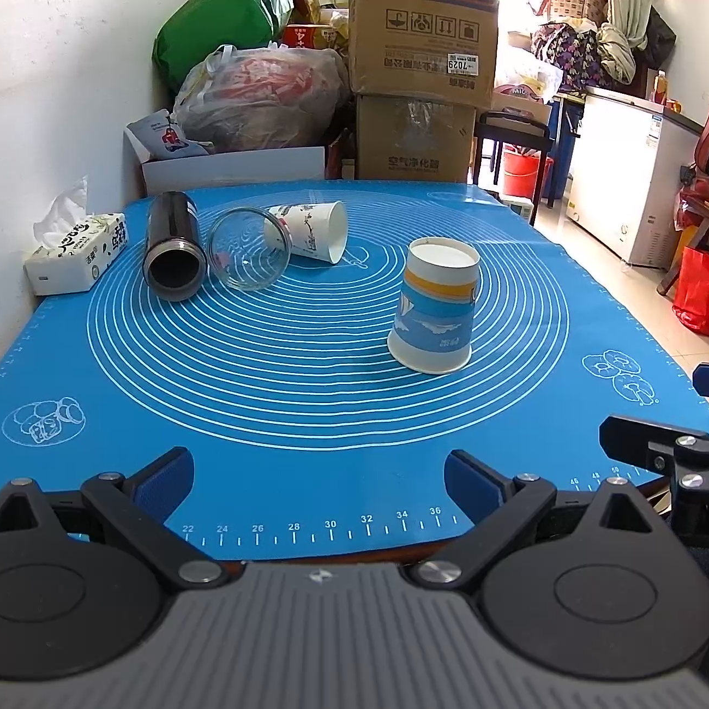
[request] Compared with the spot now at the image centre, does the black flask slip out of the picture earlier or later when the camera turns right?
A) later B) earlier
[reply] B) earlier
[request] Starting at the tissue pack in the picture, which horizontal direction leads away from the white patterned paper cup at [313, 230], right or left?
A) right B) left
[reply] B) left
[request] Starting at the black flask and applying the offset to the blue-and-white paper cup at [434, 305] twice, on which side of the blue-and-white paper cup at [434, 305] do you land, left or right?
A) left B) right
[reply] B) right
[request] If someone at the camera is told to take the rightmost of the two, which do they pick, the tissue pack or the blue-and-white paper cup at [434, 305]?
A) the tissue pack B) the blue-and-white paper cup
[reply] B) the blue-and-white paper cup
